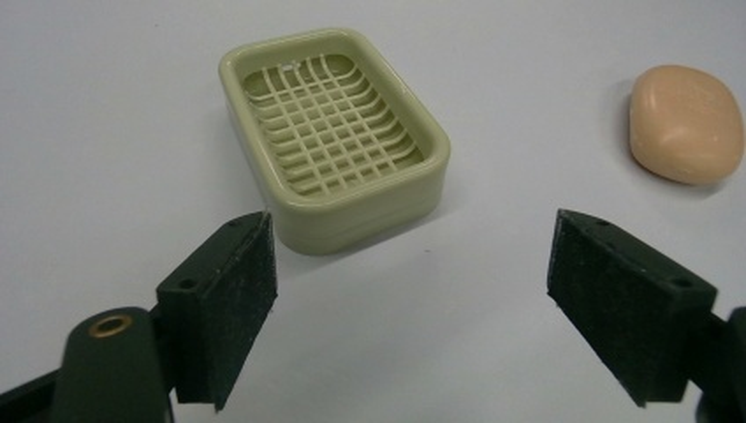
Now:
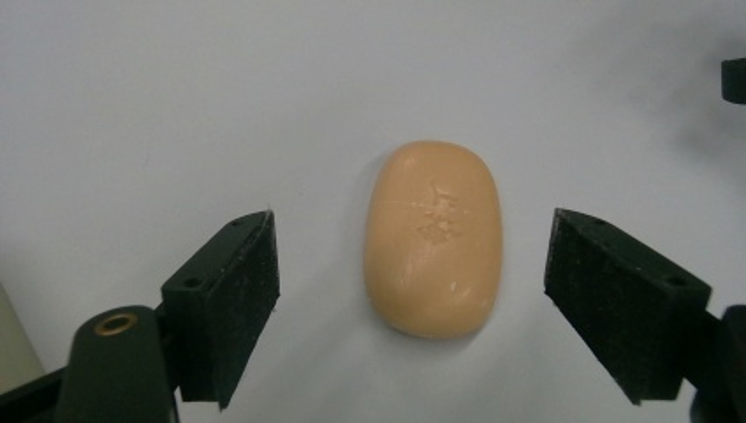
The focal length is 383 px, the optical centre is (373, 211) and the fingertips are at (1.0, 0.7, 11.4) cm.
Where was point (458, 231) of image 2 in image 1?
[719, 109]
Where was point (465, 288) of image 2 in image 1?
[726, 144]
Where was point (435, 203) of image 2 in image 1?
[699, 93]
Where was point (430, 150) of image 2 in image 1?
[680, 69]
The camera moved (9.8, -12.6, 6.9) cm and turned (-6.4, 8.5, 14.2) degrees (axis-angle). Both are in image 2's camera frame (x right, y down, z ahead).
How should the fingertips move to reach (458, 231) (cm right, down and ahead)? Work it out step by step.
Match in image 1: (719, 109)
Lens distortion: small
Corrected for the turn = (719, 109) rotated by (6.4, -8.5, -14.2) degrees = (604, 4)
Disparity in y = 4 - 231 = -227 px
Pixels from centre = 4 - 211 = -207 px
Depth = (focal length * move down - pixels from centre * move ahead) / disparity = (383 * (-12.6) - (-207) * 6.9) / (-227) = (-4825.8 - (-1428.3)) / (-227) = -3397.5 / (-227) = 15.0 cm
Right of the camera = (x - centre x) * depth / focal length = (458 - 373) * 15.0 / 383 = 3.3 cm
Down from the camera = (y - centre y) * depth / focal length = (231 - 211) * 15.0 / 383 = 0.8 cm
Offset = (right, down, depth) - fingertips = (3.3, 0.8, 15.0) - (1.0, 0.7, 11.4) = (2.3, 0.1, 3.6) cm
If I closed now, would that point be between the fingertips? no
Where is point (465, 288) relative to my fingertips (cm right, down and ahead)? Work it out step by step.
Match in image 1: (726, 144)
Lens distortion: small
Corrected for the turn = (726, 144) rotated by (6.4, -8.5, -14.2) degrees = (615, 37)
Disparity in y = 37 - 288 = -251 px
Pixels from centre = 37 - 211 = -174 px
Depth = (focal length * move down - pixels from centre * move ahead) / disparity = (383 * (-12.6) - (-174) * 6.9) / (-251) = (-4825.8 - (-1200.6)) / (-251) = -3625.2 / (-251) = 14.4 cm
Right of the camera = (x - centre x) * depth / focal length = (465 - 373) * 14.4 / 383 = 3.5 cm
Down from the camera = (y - centre y) * depth / focal length = (288 - 211) * 14.4 / 383 = 2.9 cm
Offset = (right, down, depth) - fingertips = (3.5, 2.9, 14.4) - (1.0, 0.7, 11.4) = (2.5, 2.2, 3.0) cm
If I closed now, would that point be between the fingertips? no
